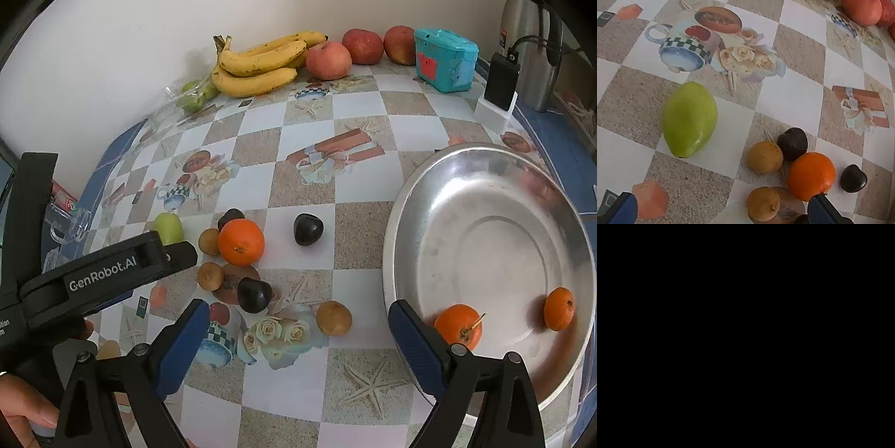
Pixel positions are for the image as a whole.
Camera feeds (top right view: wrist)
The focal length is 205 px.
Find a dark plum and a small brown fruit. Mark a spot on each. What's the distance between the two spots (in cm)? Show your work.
Dark plum: at (792, 144), depth ~ 15.4 cm
Small brown fruit: at (765, 157), depth ~ 14.6 cm
Gap in the image plane ~ 2.5 cm
Depth gap = 15.4 - 14.6 = 0.8 cm
Distance = sqrt(gap in the image plane**2 + depth gap**2) = sqrt(2.5**2 + 0.8**2) = 2.6 cm
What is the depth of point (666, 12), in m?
0.194
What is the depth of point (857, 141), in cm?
18.8
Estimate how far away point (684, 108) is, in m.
0.131
